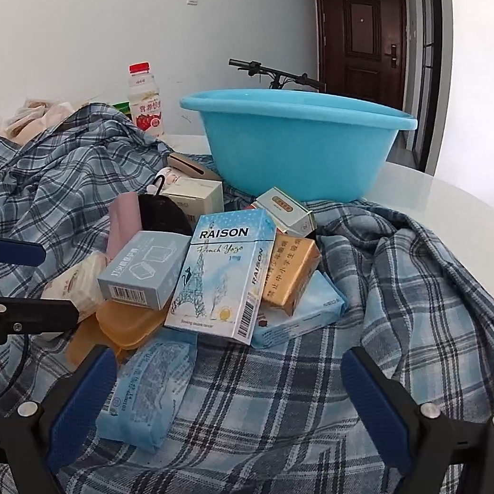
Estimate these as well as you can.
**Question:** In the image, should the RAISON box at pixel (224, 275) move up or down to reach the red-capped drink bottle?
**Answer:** up

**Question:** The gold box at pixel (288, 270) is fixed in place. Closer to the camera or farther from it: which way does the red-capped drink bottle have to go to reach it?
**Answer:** closer

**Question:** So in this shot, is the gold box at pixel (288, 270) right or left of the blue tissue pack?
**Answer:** right

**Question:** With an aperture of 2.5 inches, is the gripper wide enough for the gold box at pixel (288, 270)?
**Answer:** yes

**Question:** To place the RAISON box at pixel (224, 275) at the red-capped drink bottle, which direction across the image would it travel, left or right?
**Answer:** left

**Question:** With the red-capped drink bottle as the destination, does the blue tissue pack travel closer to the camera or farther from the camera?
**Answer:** farther

